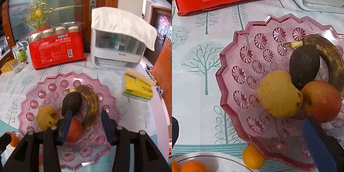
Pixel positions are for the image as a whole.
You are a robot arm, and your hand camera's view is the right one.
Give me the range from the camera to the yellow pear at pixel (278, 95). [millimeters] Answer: 217 mm
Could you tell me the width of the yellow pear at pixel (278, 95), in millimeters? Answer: 53 mm
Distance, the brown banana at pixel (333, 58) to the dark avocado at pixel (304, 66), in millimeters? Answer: 65 mm
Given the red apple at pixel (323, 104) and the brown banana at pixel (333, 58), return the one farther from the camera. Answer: the brown banana
